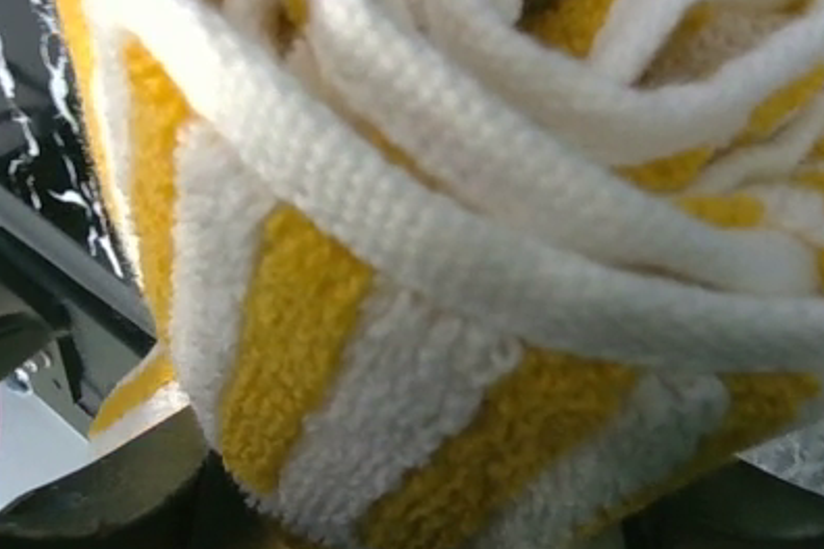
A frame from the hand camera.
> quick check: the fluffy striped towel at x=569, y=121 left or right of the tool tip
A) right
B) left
A)
